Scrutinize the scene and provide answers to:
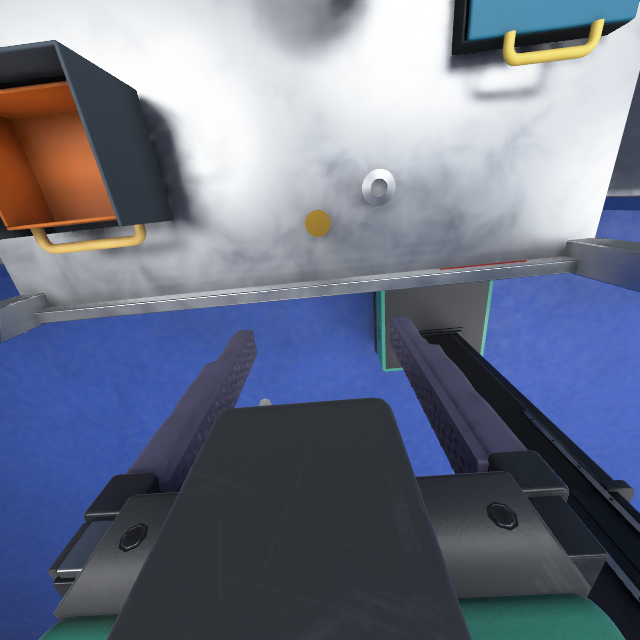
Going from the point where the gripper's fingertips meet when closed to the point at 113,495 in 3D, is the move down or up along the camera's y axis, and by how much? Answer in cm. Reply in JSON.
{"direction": "down", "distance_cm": 3.4}

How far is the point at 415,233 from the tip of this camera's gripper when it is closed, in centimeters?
21.7

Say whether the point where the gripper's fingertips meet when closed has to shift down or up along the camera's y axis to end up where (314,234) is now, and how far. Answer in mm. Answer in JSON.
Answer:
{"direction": "up", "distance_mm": 105}

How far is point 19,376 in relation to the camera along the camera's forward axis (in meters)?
1.418

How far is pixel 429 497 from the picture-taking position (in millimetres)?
53

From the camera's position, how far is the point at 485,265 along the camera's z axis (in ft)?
1.069

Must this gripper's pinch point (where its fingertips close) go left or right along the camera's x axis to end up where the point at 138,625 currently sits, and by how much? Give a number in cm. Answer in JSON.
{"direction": "left", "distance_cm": 1.7}

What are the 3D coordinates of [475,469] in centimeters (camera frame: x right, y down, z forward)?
(4.1, 3.9, 7.3)

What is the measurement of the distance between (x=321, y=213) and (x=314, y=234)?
0.023 m

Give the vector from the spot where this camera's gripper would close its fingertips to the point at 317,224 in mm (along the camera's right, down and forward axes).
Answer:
(-4, -114, 137)

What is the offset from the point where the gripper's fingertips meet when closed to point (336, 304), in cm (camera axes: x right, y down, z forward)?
(7.4, -8.0, 109.9)

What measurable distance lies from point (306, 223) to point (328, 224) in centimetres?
2.4

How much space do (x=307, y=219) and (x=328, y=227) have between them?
0.024 metres

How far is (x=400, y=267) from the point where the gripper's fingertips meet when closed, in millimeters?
206

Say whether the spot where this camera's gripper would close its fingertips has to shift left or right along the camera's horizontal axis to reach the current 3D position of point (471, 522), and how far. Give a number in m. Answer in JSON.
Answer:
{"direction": "right", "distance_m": 0.025}

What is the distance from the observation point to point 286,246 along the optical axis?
1.071 ft

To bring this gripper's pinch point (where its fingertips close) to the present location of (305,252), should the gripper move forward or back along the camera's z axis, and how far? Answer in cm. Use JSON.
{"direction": "forward", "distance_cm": 16.1}

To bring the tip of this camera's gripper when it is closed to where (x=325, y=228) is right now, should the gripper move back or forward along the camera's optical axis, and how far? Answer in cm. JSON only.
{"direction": "forward", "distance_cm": 13.9}

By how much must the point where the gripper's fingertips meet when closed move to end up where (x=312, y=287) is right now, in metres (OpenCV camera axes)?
(-0.010, -0.047, 0.153)

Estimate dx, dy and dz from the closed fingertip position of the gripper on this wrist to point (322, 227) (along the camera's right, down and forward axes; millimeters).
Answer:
(2, -111, 139)
